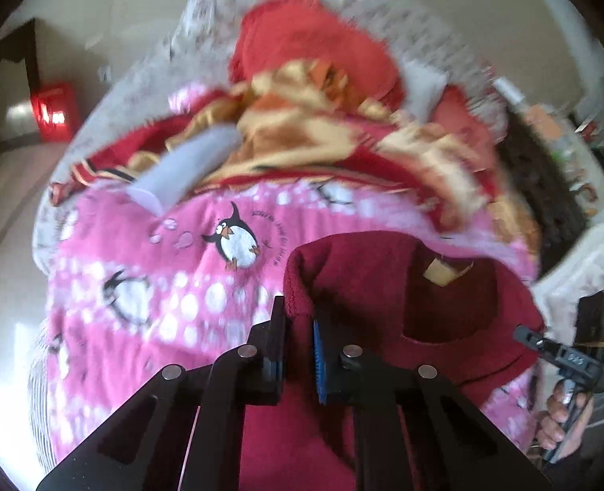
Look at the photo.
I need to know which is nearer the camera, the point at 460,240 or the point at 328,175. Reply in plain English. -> The point at 328,175.
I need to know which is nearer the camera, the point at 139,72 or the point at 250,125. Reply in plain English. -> The point at 250,125.
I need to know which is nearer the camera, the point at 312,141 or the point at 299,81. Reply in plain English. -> The point at 312,141.
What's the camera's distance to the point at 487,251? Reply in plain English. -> It's about 13.1 inches away.
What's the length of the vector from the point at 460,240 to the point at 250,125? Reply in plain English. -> Somewhere around 13.5 inches.
